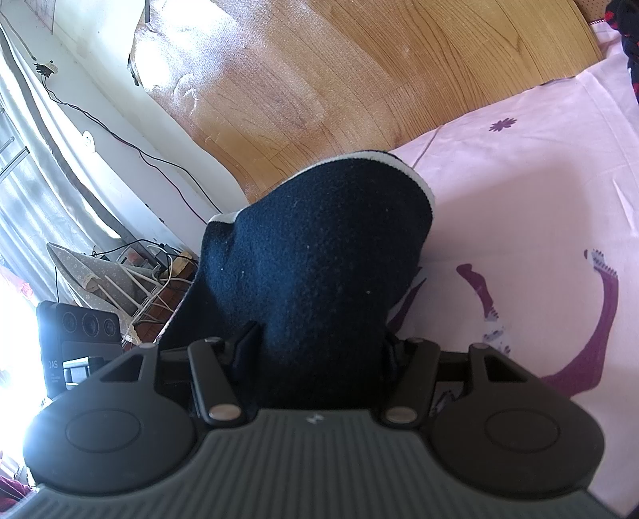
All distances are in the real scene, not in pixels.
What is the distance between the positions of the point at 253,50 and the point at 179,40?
191 millimetres

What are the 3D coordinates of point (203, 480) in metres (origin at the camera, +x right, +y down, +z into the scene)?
(-0.019, 0.037, 0.040)

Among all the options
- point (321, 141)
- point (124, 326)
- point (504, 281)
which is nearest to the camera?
point (504, 281)

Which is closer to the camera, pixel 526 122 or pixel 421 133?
pixel 526 122

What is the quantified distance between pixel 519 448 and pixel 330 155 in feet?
1.797

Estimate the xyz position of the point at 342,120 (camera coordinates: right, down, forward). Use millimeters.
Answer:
(54, -249, 456)

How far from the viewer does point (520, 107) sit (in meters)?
0.238

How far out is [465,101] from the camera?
1.055 ft

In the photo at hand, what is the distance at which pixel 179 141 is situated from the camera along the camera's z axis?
712 millimetres

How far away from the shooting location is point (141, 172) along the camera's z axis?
771 millimetres

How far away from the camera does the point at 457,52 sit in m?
0.272

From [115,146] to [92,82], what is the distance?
0.281 m

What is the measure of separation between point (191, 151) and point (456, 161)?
69.0 cm

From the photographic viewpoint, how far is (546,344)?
0.089 meters

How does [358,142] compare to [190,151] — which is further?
[190,151]

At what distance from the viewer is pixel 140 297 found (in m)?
0.792

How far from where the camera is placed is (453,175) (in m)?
0.248

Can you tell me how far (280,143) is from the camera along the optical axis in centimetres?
56.5

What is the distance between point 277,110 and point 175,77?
0.279 meters

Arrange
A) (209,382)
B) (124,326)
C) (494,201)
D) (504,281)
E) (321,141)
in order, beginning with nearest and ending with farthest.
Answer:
(209,382) → (504,281) → (494,201) → (321,141) → (124,326)

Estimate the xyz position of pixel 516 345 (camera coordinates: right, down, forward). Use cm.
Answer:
(8.5, 3.2, 9.9)

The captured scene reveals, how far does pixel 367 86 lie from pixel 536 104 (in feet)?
0.821

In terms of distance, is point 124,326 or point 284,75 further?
point 124,326
